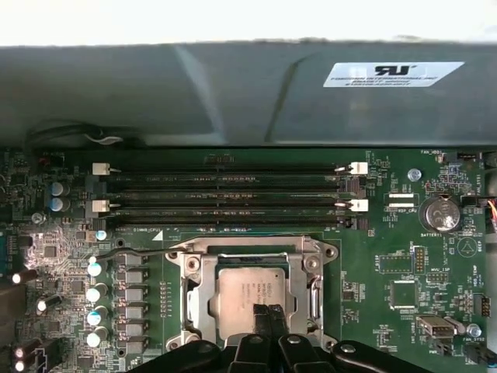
[request] Work out how far the coin battery located at [440, 214] is from the cpu cover located at [242, 256].
[reply] 12.0 centimetres
[request] Camera-to-cpu cover located at [242, 256] range?
[reply] 17.9 centimetres
[request] Grasp planning: width of the coin battery located at [440, 214]?
[reply] 2.4 centimetres
